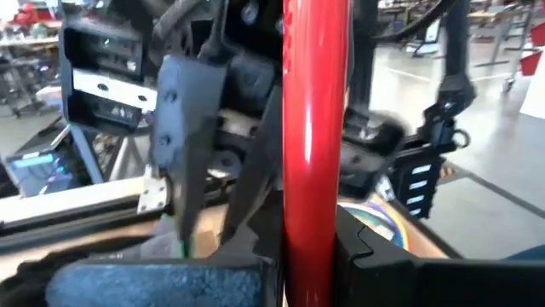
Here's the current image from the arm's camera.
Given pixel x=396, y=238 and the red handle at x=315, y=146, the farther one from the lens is pixel x=396, y=238.
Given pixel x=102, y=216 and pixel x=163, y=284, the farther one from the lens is pixel x=102, y=216.
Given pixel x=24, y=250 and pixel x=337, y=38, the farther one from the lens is pixel x=24, y=250.
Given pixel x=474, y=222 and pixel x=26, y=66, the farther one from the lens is pixel x=26, y=66.
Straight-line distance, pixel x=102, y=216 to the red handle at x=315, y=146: 55.7 cm.
